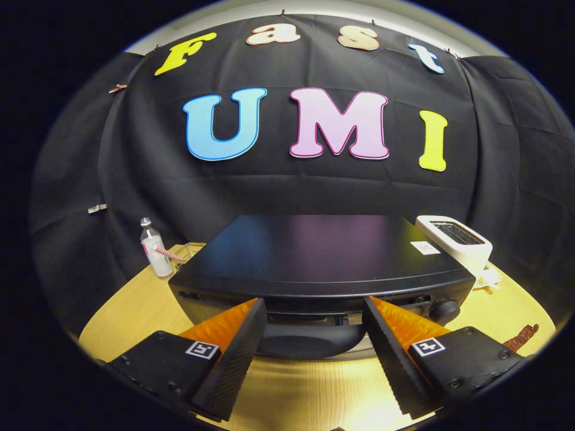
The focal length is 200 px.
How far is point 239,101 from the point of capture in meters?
0.570

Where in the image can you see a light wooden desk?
[126, 317]

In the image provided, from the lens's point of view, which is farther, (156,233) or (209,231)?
(209,231)

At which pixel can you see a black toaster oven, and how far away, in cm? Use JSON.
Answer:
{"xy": [318, 263], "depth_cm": 18.4}

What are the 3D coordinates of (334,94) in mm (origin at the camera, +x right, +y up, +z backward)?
(149, 502, -559)

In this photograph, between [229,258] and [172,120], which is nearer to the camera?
[229,258]

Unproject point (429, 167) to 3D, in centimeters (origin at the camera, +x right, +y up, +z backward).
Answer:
(56.6, 23.6, -62.0)

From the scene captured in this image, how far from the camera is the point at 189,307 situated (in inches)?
6.44

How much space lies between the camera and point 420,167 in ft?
2.042

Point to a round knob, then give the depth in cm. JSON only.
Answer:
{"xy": [444, 310], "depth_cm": 12.5}

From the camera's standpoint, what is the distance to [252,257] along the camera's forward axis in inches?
7.94

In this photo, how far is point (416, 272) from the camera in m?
0.150

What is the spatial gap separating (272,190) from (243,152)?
0.591 ft

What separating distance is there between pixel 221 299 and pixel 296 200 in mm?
546

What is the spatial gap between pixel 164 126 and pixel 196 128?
0.533ft

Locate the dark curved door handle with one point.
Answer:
(309, 344)

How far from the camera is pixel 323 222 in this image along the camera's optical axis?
0.297 metres

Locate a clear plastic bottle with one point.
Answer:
(155, 254)

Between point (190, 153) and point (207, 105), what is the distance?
0.717 feet

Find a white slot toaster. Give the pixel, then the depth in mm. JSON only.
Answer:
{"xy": [456, 239], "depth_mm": 276}

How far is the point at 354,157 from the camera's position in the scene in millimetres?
624

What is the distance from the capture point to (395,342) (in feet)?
0.216
